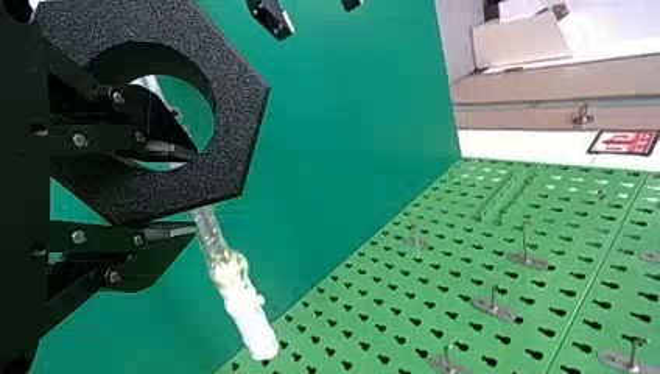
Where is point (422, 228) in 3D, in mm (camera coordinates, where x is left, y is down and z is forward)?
(-249, 105, 922)

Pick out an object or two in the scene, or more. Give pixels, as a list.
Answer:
- black hexagonal nut [235,117]

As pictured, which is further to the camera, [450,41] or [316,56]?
[450,41]

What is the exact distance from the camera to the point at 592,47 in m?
2.256

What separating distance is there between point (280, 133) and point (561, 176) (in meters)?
0.774

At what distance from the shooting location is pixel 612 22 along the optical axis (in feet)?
7.211

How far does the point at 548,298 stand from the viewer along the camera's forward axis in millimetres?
616

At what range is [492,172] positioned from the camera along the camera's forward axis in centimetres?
106.0

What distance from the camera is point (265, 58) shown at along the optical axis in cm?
69.2

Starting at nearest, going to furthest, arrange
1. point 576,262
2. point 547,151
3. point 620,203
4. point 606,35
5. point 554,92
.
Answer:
point 576,262 < point 620,203 < point 547,151 < point 554,92 < point 606,35

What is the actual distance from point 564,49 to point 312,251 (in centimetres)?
241.2

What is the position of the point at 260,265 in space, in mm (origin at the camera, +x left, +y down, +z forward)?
(158, 168, 749)

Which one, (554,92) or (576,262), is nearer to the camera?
(576,262)

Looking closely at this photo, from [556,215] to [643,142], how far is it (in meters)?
0.678

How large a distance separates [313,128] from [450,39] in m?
2.170

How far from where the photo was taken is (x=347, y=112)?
33.32 inches

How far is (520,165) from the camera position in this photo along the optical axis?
1035 millimetres

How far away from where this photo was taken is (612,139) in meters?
1.221
